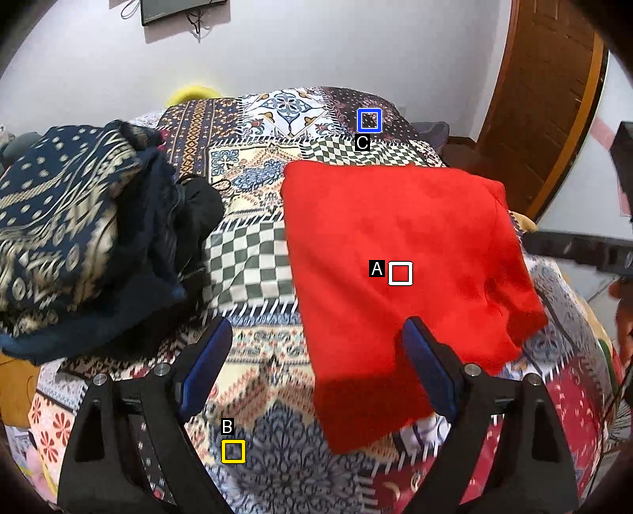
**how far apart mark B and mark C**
614 mm.

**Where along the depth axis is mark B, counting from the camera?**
129 mm.

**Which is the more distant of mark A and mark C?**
Mark C.

